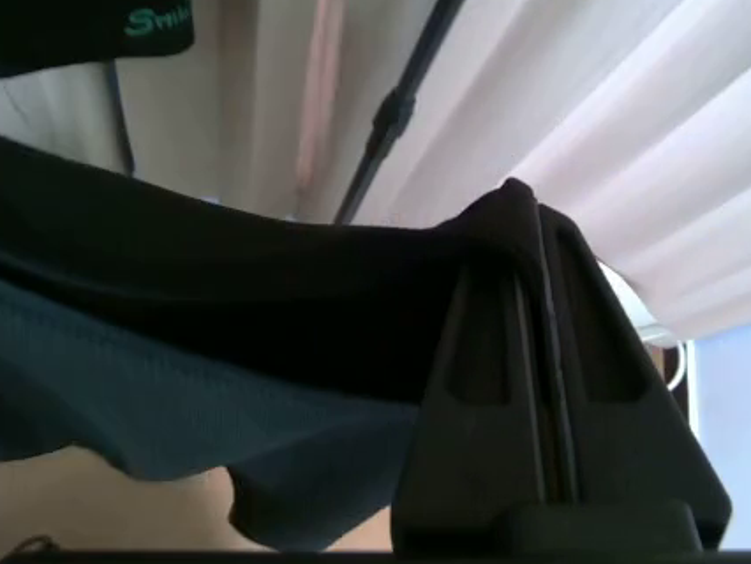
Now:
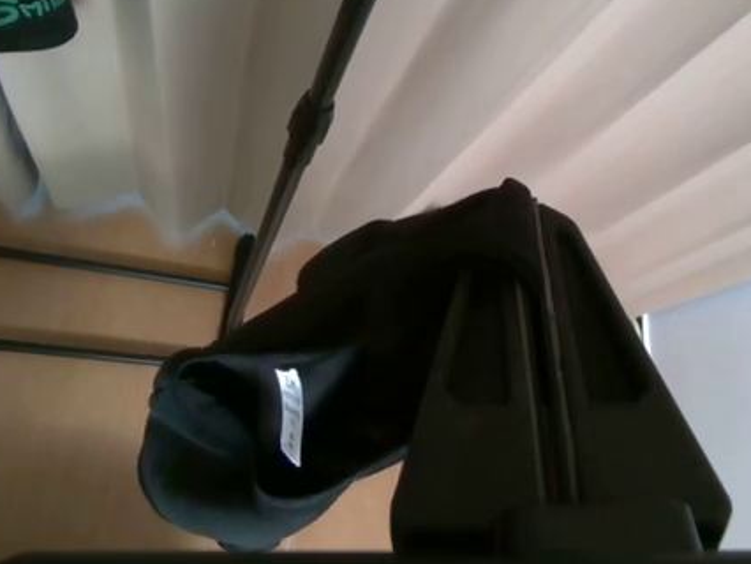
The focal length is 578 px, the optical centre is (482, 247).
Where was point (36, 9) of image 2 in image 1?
[166, 21]
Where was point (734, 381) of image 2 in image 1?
out of view
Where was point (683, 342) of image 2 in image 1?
[728, 368]
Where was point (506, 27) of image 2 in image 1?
[566, 45]
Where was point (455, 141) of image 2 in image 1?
[513, 152]
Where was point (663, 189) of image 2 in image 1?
[710, 206]
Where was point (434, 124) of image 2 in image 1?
[494, 136]
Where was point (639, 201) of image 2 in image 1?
[686, 219]
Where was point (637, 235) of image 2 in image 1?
[683, 253]
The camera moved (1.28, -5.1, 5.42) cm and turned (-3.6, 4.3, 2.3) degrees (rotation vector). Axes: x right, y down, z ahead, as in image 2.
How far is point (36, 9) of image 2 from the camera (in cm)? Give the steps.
In image 1: (166, 21)
Lens distortion: too large to triangulate
Depth by eye ≈ 53.1 cm
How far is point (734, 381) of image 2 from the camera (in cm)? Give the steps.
In image 1: out of view, so can't triangulate
Depth by eye ≈ 125.0 cm
